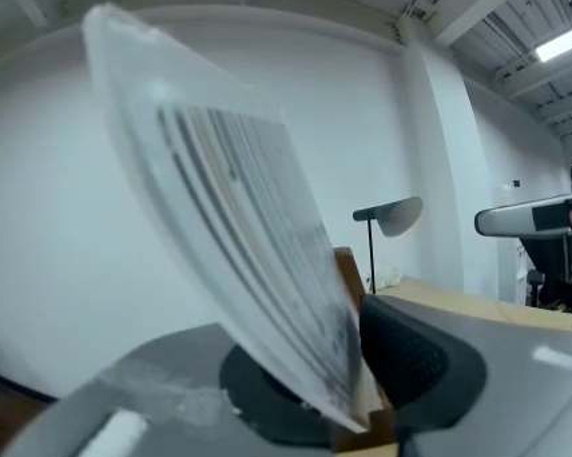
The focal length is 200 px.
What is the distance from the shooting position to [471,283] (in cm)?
98.4

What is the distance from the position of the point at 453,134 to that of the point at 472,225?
2.138 ft

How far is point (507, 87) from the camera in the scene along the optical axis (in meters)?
1.222

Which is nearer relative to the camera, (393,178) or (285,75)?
(285,75)

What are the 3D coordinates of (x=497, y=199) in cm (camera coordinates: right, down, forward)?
(177.0, -17.5, 110.9)

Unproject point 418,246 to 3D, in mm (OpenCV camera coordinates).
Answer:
(887, 152, 1186)

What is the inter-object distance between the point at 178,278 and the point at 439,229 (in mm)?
1562

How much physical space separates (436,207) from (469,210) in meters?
0.233

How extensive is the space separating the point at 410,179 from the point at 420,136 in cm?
34.7

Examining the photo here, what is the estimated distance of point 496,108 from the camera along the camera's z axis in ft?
4.390

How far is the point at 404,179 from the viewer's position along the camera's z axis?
1.157 metres

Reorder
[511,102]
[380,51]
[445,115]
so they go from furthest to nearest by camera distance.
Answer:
1. [511,102]
2. [380,51]
3. [445,115]

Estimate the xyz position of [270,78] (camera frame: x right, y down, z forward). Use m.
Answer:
(-0.135, -0.867, 1.009)

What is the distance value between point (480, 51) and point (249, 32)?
2.463 m

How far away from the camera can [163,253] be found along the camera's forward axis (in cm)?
97.5

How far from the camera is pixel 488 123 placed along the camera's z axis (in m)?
1.314

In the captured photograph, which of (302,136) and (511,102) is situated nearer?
(302,136)

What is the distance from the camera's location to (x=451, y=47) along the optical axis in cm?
111.1

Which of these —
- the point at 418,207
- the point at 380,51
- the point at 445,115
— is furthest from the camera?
the point at 380,51

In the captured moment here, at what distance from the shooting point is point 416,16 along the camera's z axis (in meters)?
0.912

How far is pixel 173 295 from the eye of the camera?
0.990m

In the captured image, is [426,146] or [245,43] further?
[426,146]

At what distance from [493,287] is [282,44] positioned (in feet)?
7.709
